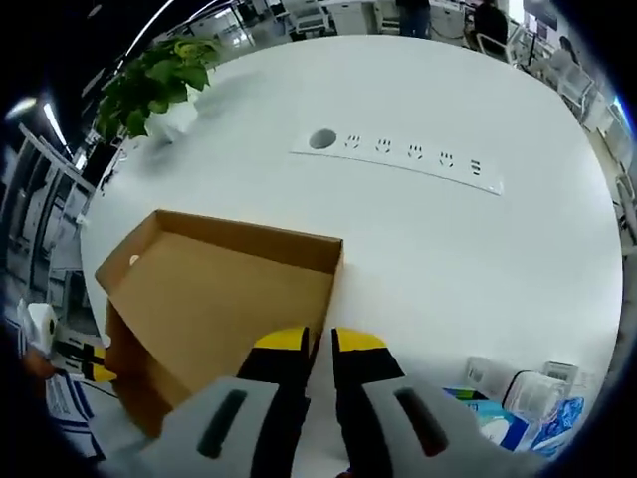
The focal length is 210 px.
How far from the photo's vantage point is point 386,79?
0.311m

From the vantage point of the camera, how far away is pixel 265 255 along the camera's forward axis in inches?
8.36

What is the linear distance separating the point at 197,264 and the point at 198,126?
41.5 cm

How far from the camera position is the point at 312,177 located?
0.257 m

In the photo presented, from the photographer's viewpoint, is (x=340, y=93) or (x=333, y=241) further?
(x=340, y=93)

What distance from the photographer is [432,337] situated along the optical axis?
0.157m

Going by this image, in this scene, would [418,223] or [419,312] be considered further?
[418,223]

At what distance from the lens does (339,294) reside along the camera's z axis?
196 millimetres

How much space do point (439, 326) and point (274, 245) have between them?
17.7cm

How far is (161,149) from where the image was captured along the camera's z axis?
1.515 feet

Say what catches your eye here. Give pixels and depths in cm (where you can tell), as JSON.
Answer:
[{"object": "lid", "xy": [224, 294], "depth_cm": 18.8}, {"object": "power strip", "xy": [398, 158], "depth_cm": 23.5}, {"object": "potted plant", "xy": [149, 85]}]

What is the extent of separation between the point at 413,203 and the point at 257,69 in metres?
0.649

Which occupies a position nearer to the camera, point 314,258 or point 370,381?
point 370,381

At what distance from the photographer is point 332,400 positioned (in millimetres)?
156

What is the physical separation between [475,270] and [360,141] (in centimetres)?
21.2

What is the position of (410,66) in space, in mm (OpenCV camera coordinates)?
(204, -377, 320)

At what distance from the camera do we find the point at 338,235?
219 mm

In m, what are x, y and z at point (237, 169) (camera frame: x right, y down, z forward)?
(-0.129, -0.104, 0.304)
